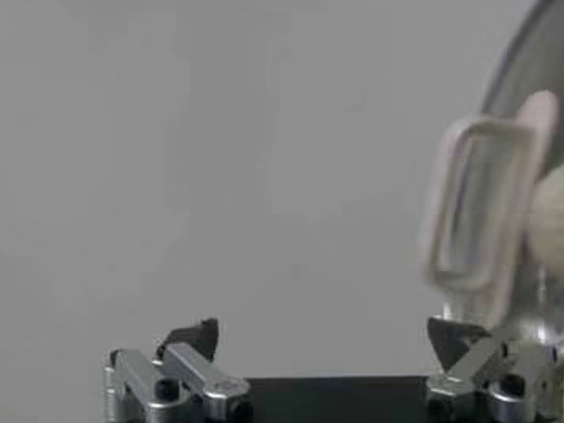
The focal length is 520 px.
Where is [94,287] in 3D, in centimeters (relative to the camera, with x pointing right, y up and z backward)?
(-21.2, -8.6, -59.5)

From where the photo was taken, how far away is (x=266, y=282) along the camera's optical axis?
23.36 inches

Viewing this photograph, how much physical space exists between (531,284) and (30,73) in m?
0.547

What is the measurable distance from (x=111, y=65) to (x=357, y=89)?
10.83 inches

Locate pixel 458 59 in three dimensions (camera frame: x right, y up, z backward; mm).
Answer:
(200, 172, -581)

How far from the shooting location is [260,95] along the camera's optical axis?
1.909ft

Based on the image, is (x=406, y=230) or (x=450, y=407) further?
(x=406, y=230)

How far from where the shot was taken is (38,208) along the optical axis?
1.946ft

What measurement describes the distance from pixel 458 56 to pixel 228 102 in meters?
0.265

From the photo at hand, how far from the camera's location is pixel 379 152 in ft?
1.923

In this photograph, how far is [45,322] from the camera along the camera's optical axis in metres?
0.599

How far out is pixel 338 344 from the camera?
0.596m

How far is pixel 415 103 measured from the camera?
0.583 meters

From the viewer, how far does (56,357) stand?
0.600 m

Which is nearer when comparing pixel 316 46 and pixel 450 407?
pixel 450 407

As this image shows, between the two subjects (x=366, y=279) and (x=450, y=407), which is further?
(x=366, y=279)

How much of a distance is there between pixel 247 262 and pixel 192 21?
0.899 ft

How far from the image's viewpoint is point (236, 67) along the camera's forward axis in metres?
0.579

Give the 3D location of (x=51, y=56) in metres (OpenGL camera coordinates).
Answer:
(-0.257, 0.173, -0.582)

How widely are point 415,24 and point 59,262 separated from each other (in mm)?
483

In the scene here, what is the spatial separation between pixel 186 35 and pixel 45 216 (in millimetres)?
257
